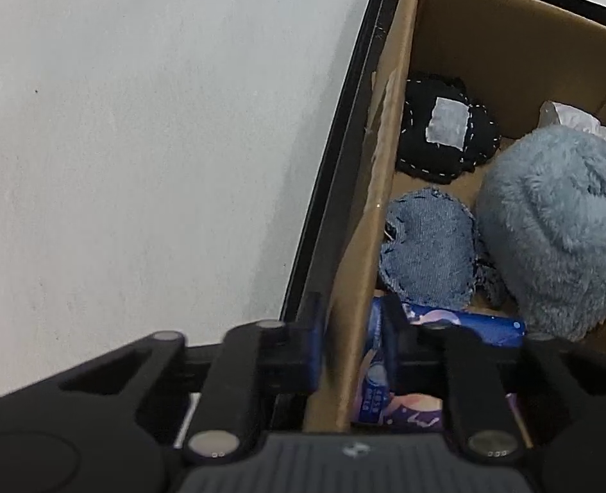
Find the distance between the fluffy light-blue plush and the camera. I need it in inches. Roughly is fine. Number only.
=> 6
